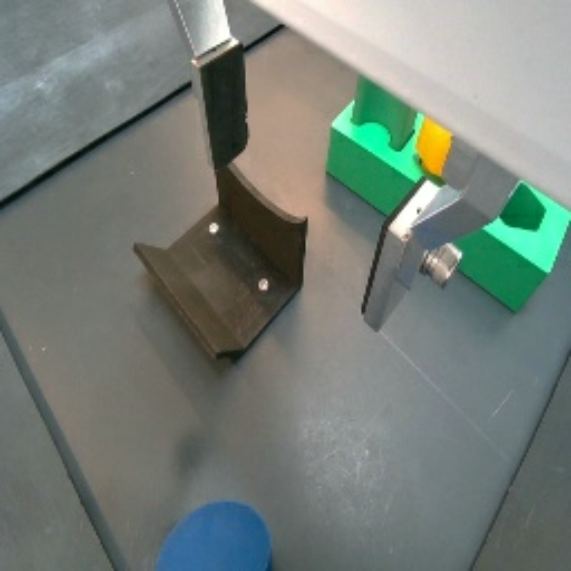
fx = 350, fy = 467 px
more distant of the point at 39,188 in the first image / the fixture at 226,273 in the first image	point at 39,188 in the first image
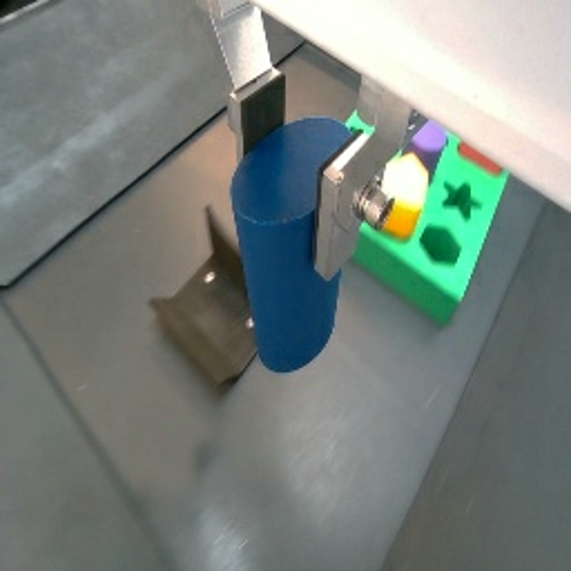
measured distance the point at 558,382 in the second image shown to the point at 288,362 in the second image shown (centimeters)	31
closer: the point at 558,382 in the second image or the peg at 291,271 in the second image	peg at 291,271 in the second image
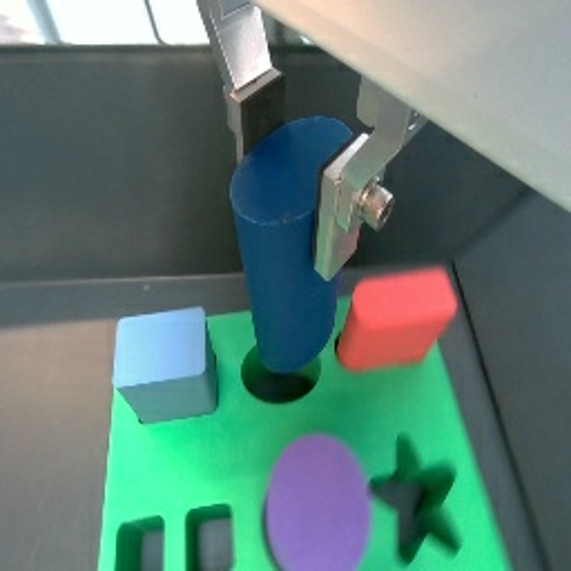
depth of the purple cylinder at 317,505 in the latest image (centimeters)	16
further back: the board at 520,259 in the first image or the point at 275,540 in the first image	board at 520,259 in the first image
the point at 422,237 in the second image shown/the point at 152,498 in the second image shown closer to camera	point at 152,498 in the second image shown
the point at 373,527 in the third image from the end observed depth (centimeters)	26
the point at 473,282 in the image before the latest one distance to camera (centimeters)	47
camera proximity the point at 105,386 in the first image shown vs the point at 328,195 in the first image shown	point at 105,386 in the first image shown
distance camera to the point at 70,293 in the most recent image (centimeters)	32
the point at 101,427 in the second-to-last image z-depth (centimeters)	38
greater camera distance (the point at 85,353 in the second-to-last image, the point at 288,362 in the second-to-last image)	point at 85,353 in the second-to-last image
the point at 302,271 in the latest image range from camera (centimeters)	15
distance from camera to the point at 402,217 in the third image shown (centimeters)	32
